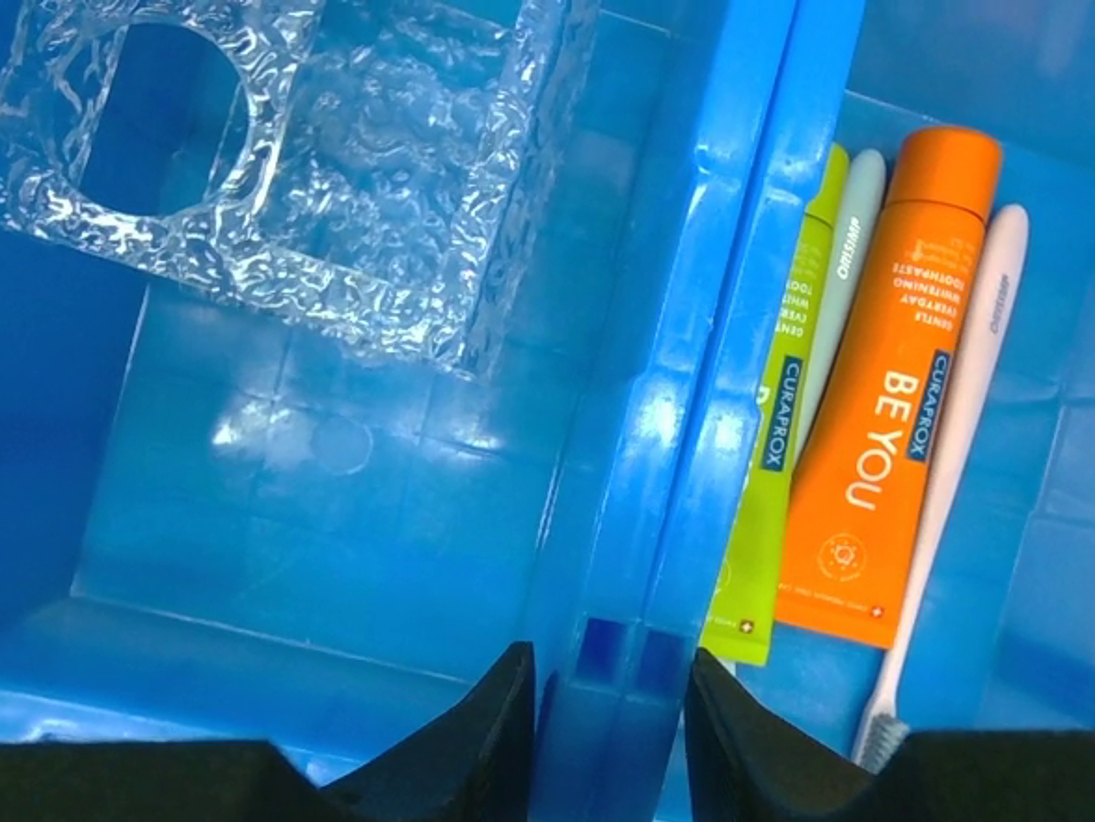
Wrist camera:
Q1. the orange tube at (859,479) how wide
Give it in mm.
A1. 32mm

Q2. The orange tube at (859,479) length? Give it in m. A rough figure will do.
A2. 0.16m

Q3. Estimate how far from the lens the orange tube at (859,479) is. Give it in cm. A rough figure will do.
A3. 24cm

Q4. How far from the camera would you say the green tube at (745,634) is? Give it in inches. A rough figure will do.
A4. 9in

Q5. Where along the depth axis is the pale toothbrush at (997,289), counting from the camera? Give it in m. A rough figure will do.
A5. 0.25m

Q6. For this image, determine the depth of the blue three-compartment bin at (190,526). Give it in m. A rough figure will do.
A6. 0.24m

